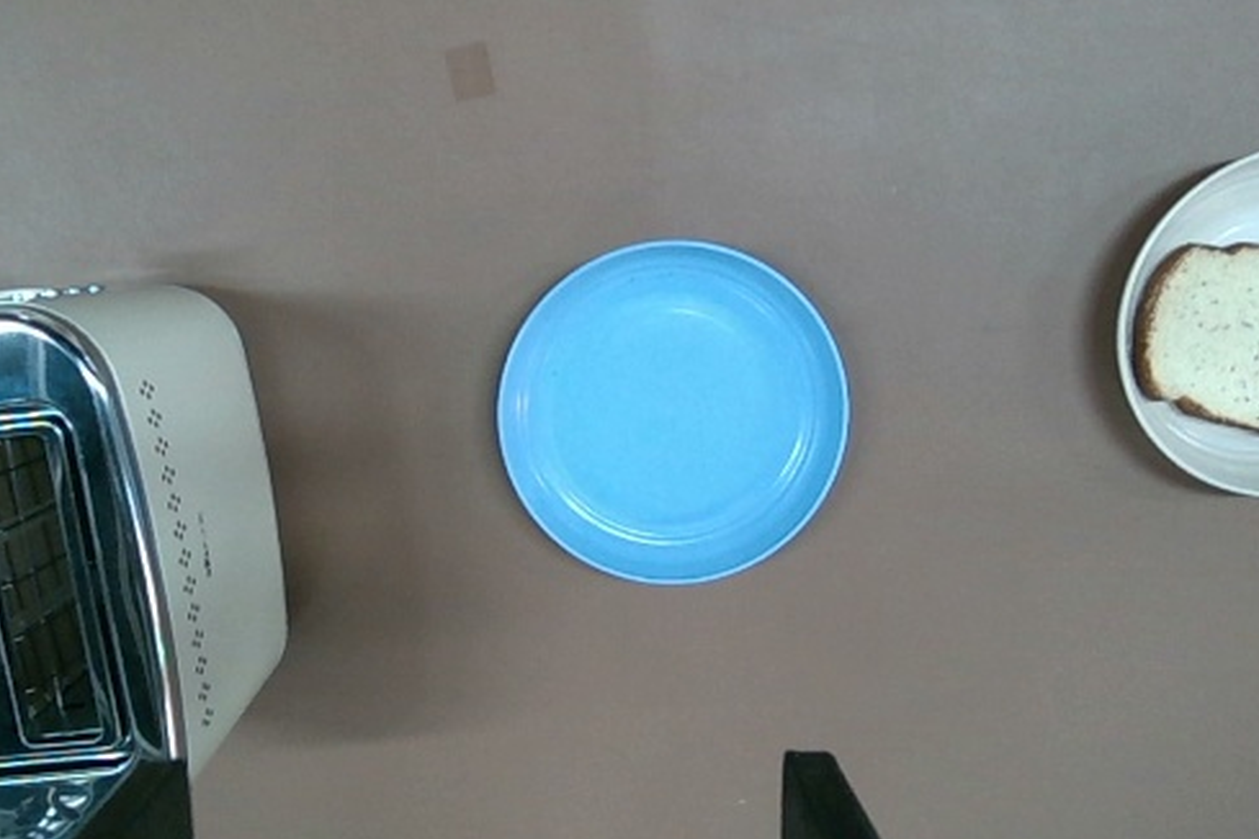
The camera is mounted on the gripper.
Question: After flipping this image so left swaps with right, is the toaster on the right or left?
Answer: Right

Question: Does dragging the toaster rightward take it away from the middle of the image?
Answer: No

